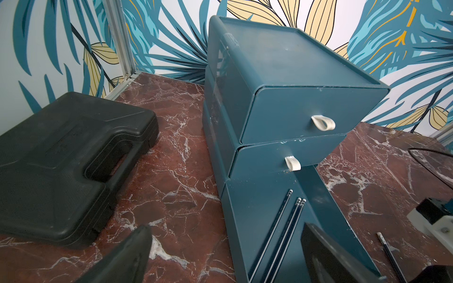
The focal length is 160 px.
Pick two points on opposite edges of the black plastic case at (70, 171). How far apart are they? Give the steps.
Real size ≈ 25.3 cm
Opposite edges: (55, 244), (87, 95)
Apparent size = √((87 - 55)² + (244 - 95)²) = 152 px
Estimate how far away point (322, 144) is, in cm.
24.7
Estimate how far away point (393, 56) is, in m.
0.473
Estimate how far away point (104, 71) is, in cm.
47.8
